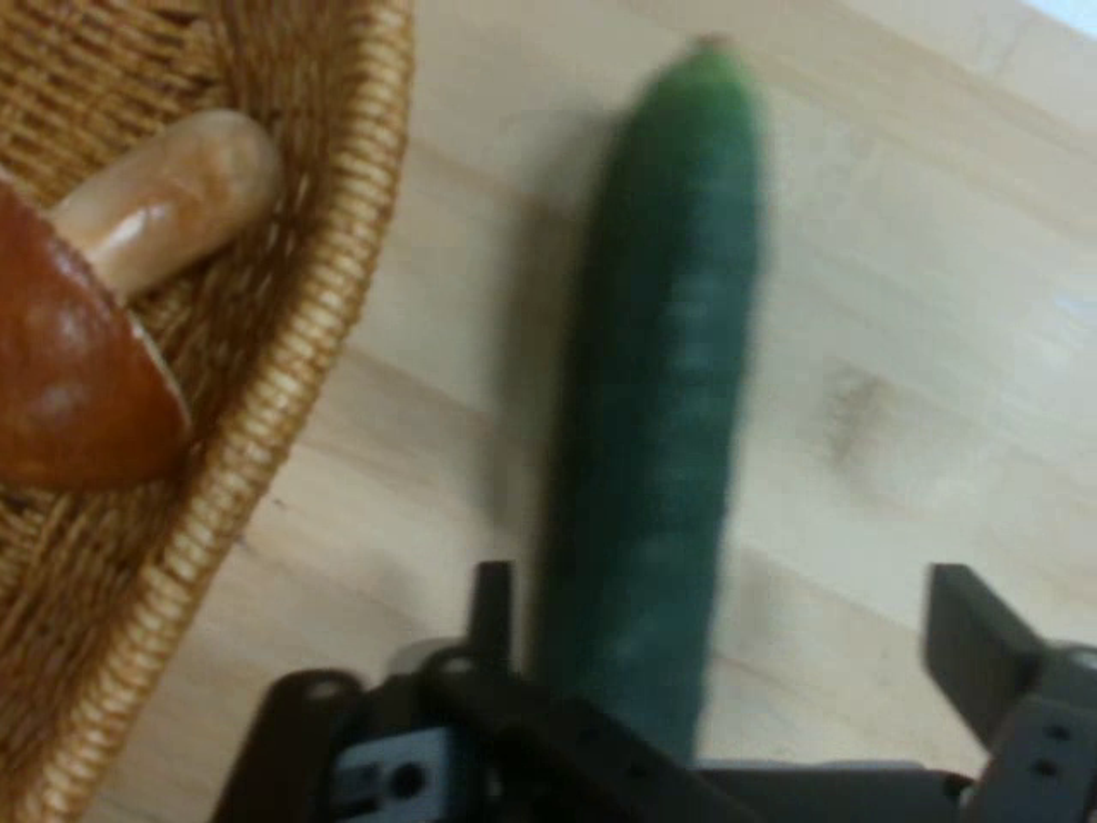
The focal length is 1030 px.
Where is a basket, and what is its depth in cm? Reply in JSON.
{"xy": [105, 573], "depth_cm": 21.5}
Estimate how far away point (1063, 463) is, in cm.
24.3
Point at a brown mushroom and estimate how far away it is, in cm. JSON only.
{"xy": [93, 407], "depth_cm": 16.5}
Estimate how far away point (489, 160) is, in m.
0.236
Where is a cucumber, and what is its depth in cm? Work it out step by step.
Position in the image: (657, 364)
Endpoints: (567, 385), (735, 407)
Apparent size = sqrt((735 - 567)**2 + (407 - 385)**2) = 169 px
True size ~ 3.8 cm
Distance from the camera = focal length * true size / apparent size = 1030 * 3.8 / 169 = 23.2 cm
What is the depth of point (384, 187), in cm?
15.8
